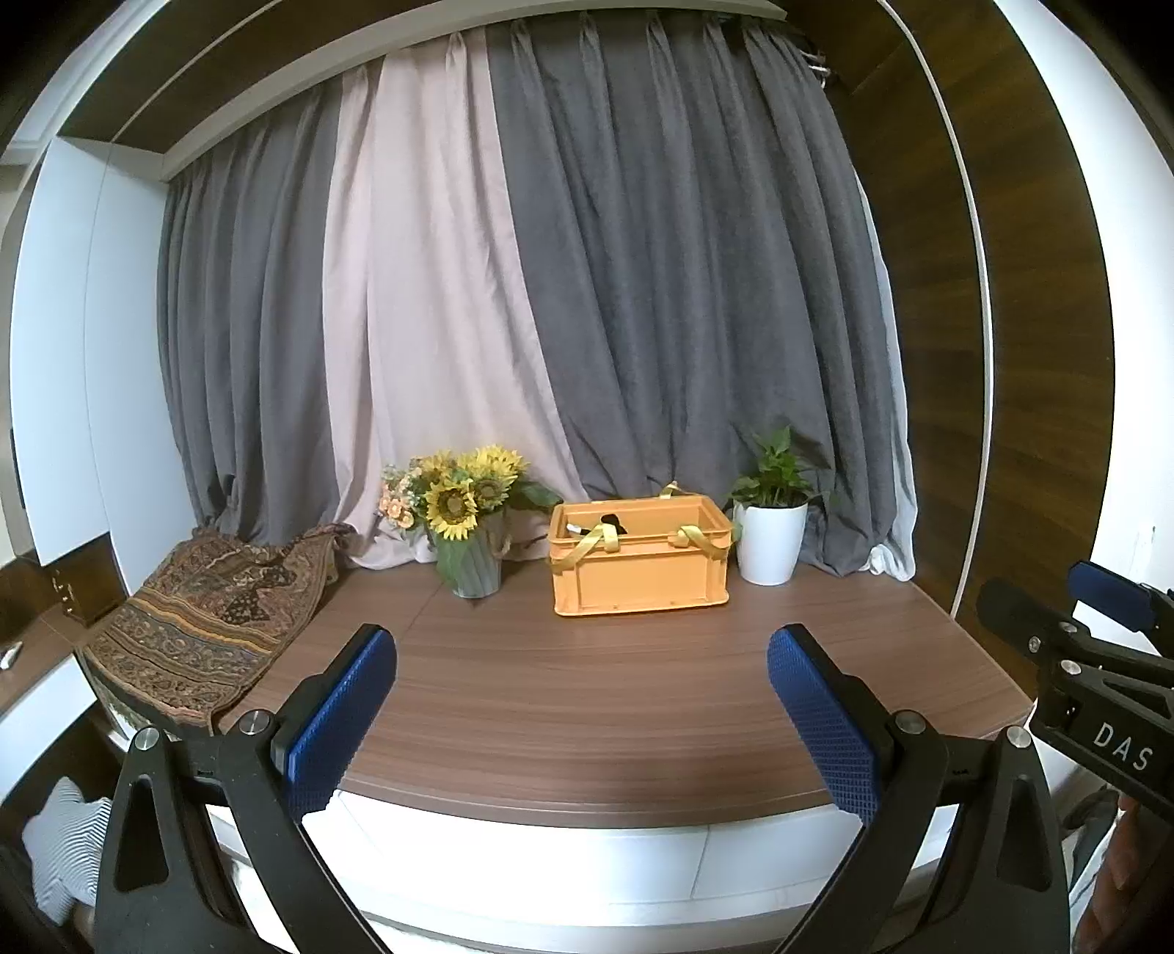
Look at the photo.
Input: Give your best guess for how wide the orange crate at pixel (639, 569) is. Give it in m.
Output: approx. 0.292 m
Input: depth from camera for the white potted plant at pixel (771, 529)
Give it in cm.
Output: approx. 72.4 cm
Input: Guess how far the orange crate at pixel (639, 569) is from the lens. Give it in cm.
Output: approx. 70.5 cm
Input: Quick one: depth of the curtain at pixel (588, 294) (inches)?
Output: approx. 29.9 in
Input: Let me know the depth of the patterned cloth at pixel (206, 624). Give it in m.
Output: approx. 0.633 m
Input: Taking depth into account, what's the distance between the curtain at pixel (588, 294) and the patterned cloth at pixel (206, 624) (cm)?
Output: approx. 98.2 cm
